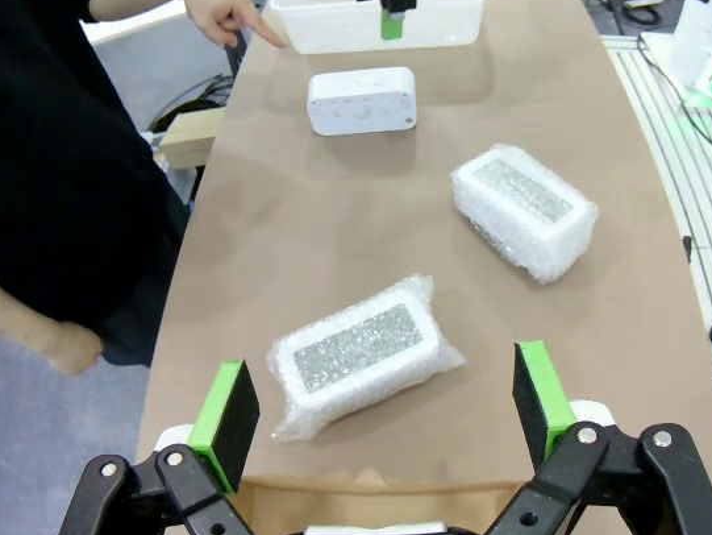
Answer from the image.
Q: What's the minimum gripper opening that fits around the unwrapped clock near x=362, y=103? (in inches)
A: 3.3 in.
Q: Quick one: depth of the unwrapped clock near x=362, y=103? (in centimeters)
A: 57.2 cm.
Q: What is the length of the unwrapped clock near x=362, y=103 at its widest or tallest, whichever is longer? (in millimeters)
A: 135 mm.
